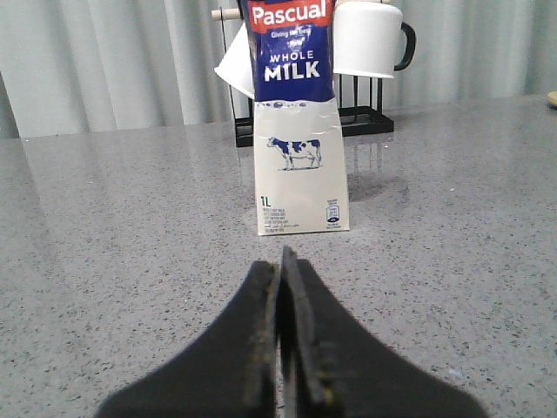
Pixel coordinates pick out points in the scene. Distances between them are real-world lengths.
distance from the spot at pixel (98,50) to the spot at pixel (150,44) is roughly 85 mm
The z-distance from the camera to the spot at pixel (336,129) is 308 mm.
The spot at pixel (98,50) appears at a camera distance of 720 mm.
The camera depth at the spot at pixel (280,120) is 299 mm.
When the spot at pixel (150,44) and the spot at pixel (406,226) are compared by camera distance, the farther is the spot at pixel (150,44).
In this image, the spot at pixel (427,46) is behind the spot at pixel (514,333) by roughly 520 mm.
Between the spot at pixel (280,120) and the spot at pixel (406,226), the distance is 135 mm.
